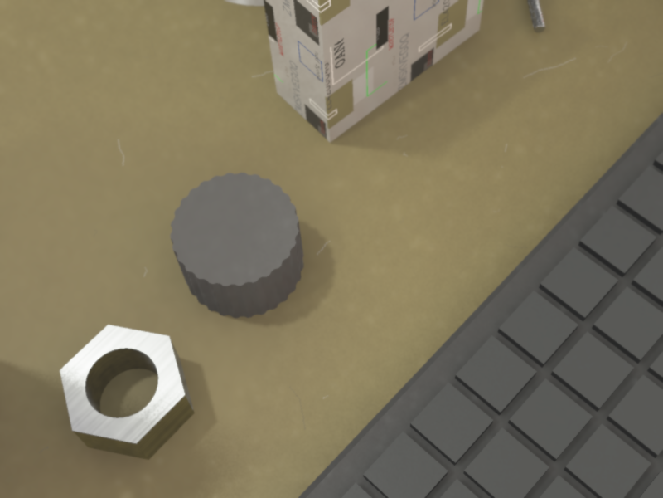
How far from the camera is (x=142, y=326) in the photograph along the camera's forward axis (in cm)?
30.3

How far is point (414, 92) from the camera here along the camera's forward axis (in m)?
0.34

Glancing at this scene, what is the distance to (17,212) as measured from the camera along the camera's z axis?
1.060 feet

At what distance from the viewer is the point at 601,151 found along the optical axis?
1.066 ft

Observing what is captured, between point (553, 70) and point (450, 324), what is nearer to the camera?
point (450, 324)

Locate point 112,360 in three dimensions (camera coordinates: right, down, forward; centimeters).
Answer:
(-6.4, 3.2, 28.6)

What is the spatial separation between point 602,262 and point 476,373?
0.05 meters

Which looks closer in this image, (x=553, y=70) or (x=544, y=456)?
(x=544, y=456)

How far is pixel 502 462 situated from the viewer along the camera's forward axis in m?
0.26

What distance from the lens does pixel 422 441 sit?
268mm

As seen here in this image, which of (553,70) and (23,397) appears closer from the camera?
(23,397)

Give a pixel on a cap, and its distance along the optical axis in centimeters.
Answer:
[238, 244], 28.8 centimeters

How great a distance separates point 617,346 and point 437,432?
58 mm

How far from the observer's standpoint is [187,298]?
1.005 feet

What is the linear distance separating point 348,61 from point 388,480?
126 millimetres

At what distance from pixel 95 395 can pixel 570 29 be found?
8.07 inches

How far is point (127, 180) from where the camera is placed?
1.073 ft

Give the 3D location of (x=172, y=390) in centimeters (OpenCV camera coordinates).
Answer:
(-4.4, 4.0, 27.5)
